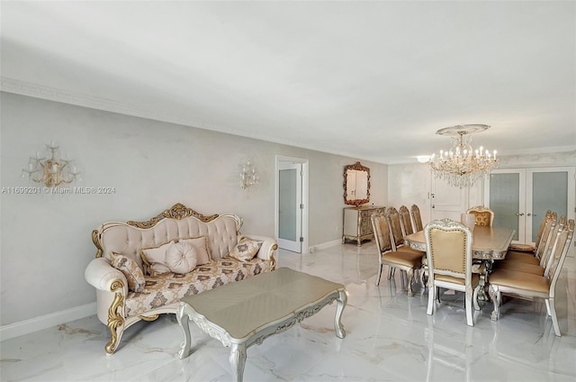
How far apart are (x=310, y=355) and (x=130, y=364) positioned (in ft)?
4.69

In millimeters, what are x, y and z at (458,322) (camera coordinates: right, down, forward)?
(1760, 1361, 2799)

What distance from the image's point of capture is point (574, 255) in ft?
17.8

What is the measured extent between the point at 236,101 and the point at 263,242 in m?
1.86

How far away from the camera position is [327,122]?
3725 mm

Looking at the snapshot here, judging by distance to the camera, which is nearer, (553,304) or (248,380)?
(248,380)

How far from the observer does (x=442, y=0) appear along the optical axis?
132cm

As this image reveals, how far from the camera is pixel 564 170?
5.71 m

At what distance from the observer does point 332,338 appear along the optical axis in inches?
98.9

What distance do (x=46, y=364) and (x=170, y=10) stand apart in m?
2.74

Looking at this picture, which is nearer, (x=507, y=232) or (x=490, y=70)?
(x=490, y=70)

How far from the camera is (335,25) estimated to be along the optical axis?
1.54 meters

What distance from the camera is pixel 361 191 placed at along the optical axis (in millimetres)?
7336

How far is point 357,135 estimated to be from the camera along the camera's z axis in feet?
15.0

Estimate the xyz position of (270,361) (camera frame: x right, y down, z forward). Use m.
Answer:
(-0.14, 1.38, 2.19)

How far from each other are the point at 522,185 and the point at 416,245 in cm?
477

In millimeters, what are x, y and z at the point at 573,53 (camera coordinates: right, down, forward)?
(1926, -925, 1828)

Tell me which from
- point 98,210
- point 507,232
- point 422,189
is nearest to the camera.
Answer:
point 98,210

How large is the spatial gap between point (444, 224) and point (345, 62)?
1988mm

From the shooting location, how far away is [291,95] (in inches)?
104

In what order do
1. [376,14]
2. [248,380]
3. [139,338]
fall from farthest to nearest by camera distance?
[139,338] > [248,380] > [376,14]

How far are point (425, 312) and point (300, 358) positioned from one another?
1.66 metres

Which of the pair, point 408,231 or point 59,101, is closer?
point 59,101
